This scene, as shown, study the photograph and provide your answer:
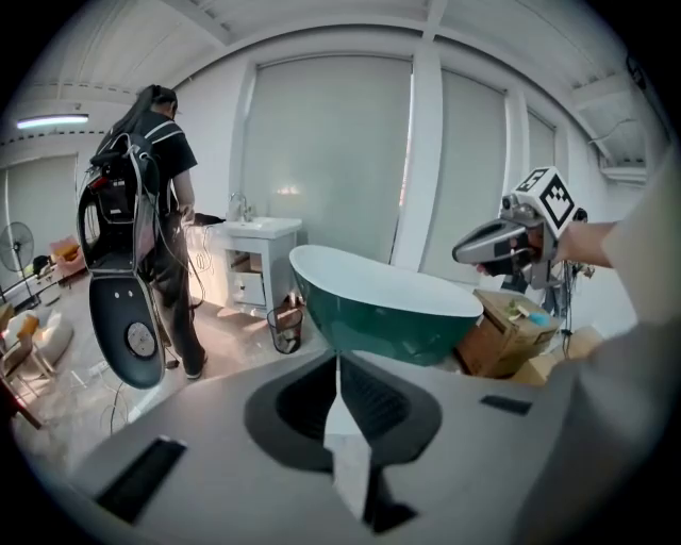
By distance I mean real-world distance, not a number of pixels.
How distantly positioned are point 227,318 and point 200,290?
1.125 feet

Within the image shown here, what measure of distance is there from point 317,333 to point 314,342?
0.096 m

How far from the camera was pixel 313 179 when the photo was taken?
129.3 centimetres

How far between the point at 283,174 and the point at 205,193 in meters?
0.891

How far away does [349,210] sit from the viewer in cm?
135.3

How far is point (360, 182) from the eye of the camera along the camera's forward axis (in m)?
1.259

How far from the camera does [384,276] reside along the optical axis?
4.113 ft

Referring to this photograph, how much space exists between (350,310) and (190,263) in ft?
4.252

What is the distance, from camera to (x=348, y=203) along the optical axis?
4.382ft

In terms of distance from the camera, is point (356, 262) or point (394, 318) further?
point (356, 262)

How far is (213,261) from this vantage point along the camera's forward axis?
3.252 feet

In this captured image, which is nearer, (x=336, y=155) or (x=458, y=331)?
(x=458, y=331)

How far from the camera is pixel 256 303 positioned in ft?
3.430

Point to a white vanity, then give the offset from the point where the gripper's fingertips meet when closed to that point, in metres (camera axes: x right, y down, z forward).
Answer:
(260, 228), offset (-0.510, -0.330, 0.812)

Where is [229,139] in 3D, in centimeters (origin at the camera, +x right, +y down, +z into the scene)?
(-106.7, -127.5, 108.9)

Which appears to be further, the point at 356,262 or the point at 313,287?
the point at 356,262

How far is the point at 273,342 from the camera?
3.317 ft

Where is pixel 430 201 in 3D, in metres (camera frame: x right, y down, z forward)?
(0.724, -0.573, 1.137)
